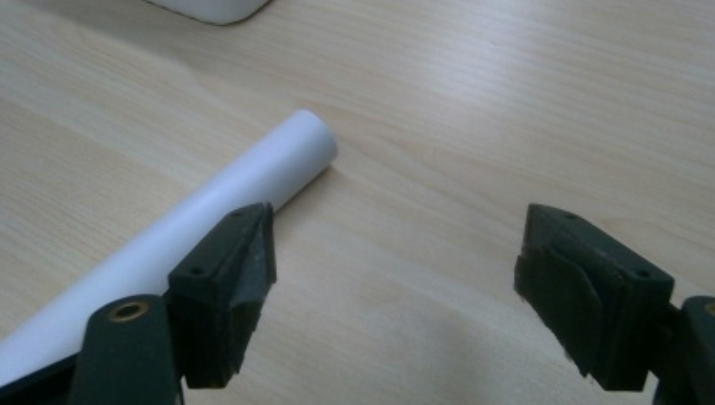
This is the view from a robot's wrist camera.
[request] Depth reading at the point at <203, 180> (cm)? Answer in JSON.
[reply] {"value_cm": 16.7}
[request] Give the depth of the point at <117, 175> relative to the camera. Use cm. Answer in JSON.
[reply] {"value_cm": 16.6}
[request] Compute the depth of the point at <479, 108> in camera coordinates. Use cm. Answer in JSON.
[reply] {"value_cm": 19.8}
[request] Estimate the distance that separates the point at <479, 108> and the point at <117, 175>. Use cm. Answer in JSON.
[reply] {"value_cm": 17.5}
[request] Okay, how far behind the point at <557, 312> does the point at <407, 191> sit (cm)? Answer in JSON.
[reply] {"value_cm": 8.6}
